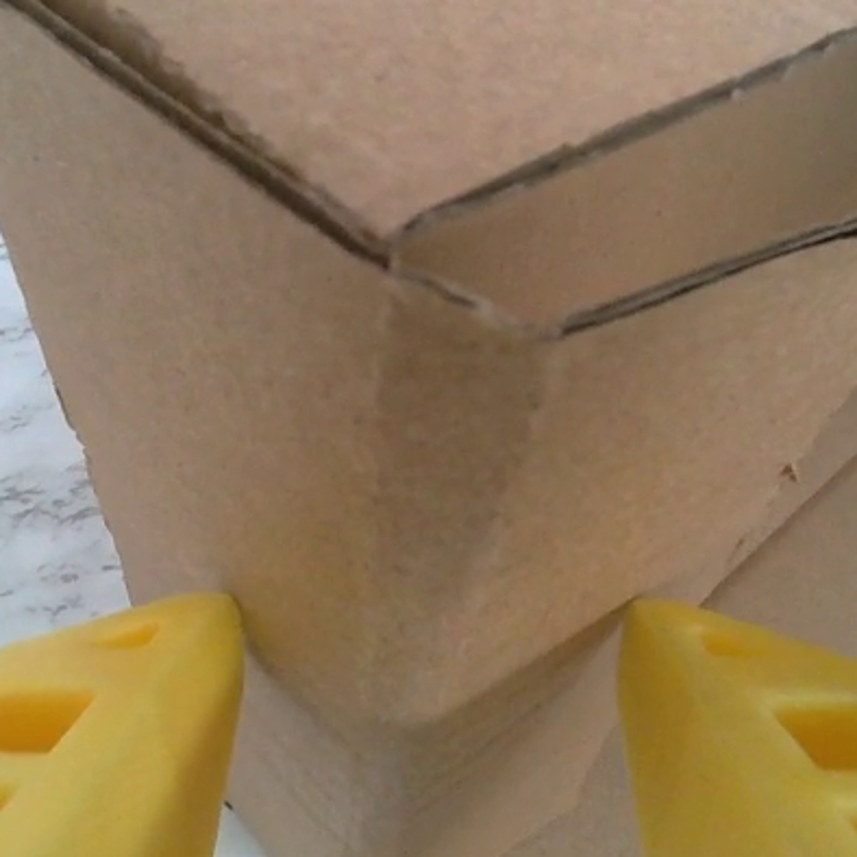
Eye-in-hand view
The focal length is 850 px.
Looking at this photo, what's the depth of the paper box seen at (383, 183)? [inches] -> 1.9
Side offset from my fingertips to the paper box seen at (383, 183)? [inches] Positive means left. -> +0.1
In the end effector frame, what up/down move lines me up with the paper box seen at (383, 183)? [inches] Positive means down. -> -2.3
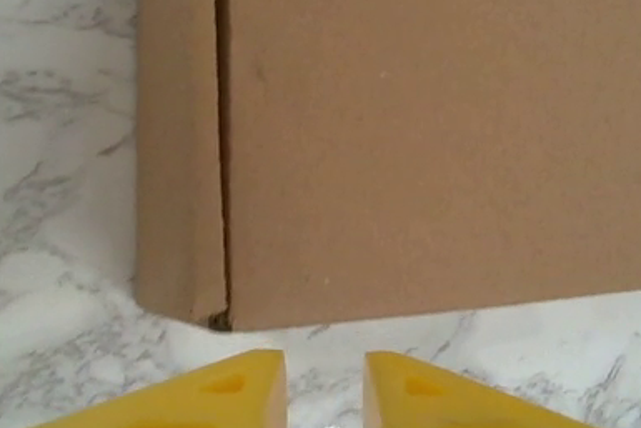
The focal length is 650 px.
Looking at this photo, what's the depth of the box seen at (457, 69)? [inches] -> 7.4
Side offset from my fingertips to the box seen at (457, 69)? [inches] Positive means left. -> -1.4
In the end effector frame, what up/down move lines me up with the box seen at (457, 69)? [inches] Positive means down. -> -0.3
